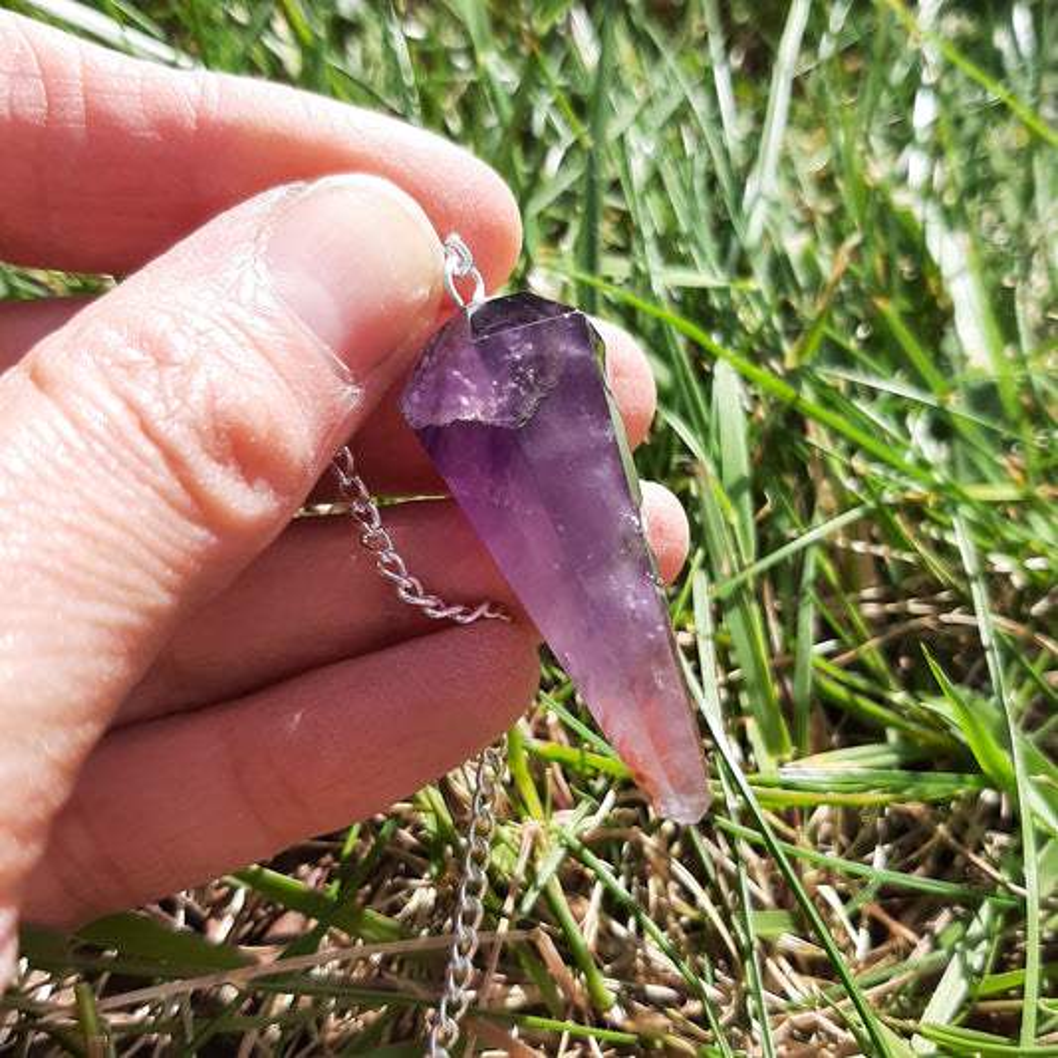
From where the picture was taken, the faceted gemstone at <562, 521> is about 0.121 m away.
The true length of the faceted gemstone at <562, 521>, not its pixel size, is 0.038 m.
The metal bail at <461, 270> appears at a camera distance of 0.126 m.
